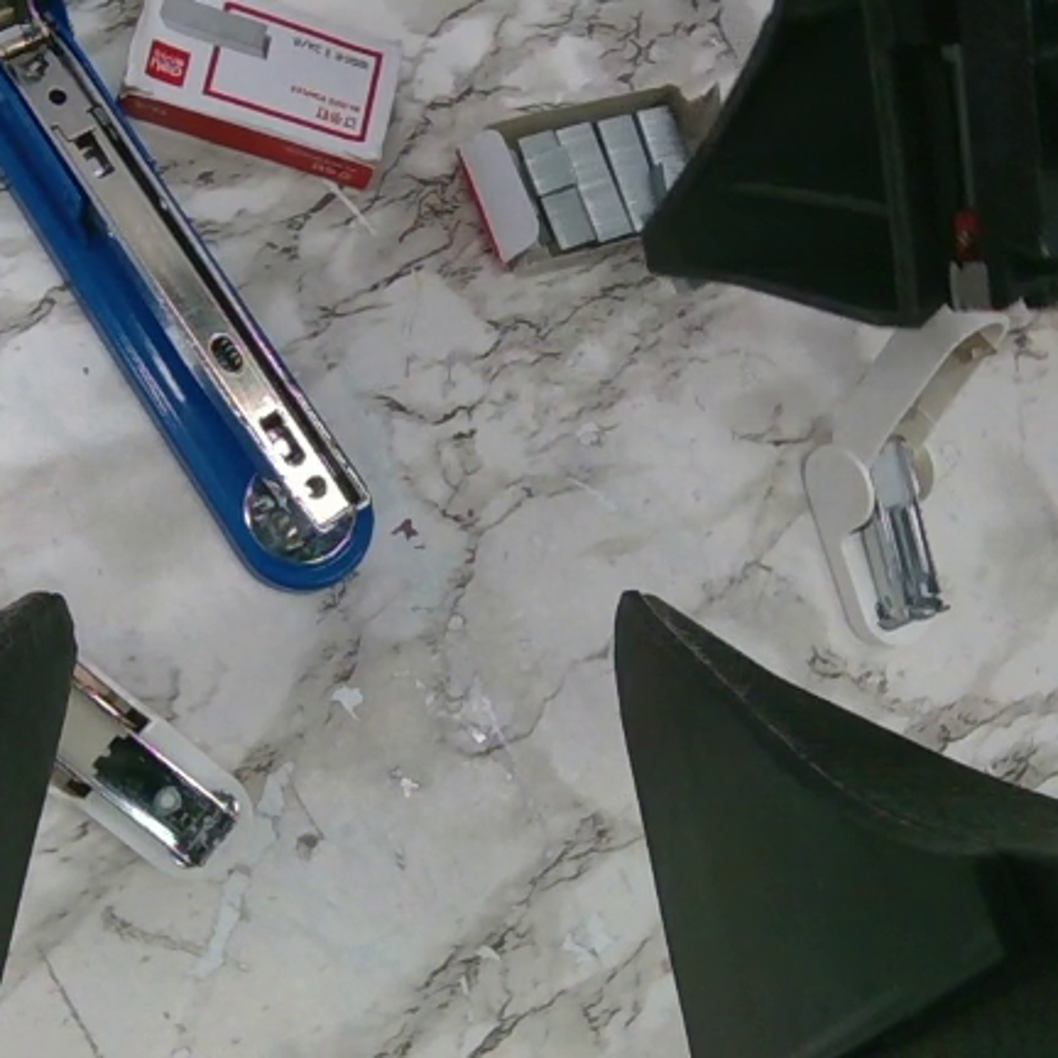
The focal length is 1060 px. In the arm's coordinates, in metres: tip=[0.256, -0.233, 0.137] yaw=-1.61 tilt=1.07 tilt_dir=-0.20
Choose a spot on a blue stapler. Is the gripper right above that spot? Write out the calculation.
Blue stapler: at (285, 493)
Spot straight below the gripper: (216, 638)
Error right in the image ≈ 0.010 m
Error up in the image ≈ 0.032 m
Image right, in the arm's axes = (cos(yaw), sin(yaw)) = (cos(-1.61), sin(-1.61)) = (-0.039, -0.999)
Image up, in the arm's axes = (-sin(yaw), cos(yaw)) = (0.999, -0.039)
Move = error right × image right + error up × image up = 0.010 × (-0.039, -0.999) + 0.032 × (0.999, -0.039) = (0.032, -0.011) m
Goal = tip + move = (0.256, -0.233) + (0.032, -0.011) = (0.288, -0.244) m
Distance to move = √(0.032² + (-0.011)²) = 0.034 m
Lined up (within 0.02 m)? 0.034 ≥ 0.02, so no
